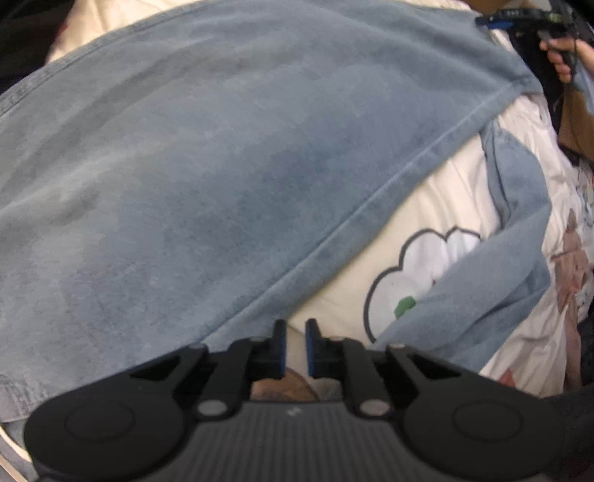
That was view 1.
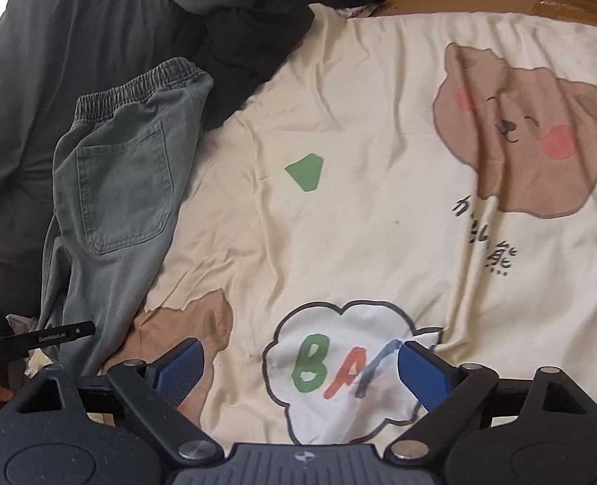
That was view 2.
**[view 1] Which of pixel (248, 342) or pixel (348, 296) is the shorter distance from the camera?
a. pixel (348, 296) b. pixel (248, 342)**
b

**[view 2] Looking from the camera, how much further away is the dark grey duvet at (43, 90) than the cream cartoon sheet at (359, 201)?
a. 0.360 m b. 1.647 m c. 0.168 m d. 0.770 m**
c

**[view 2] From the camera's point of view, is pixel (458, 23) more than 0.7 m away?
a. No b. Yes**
a

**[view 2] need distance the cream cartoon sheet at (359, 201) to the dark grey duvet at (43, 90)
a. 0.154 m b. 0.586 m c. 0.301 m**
b

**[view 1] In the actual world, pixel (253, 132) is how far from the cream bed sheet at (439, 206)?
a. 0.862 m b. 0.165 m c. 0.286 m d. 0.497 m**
b

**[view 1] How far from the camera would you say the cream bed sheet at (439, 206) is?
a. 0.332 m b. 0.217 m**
b

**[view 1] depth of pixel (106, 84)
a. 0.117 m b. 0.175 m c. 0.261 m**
b

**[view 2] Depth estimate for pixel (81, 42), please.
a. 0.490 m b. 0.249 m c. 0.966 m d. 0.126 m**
a

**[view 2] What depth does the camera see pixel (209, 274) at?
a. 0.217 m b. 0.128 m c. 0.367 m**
c

